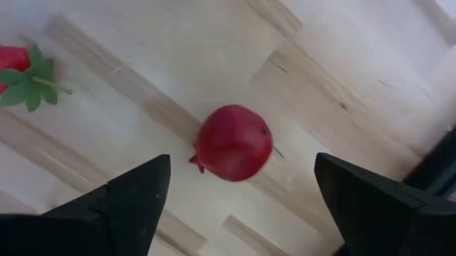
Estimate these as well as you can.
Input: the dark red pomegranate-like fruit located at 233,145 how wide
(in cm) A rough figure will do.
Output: 4 centimetres
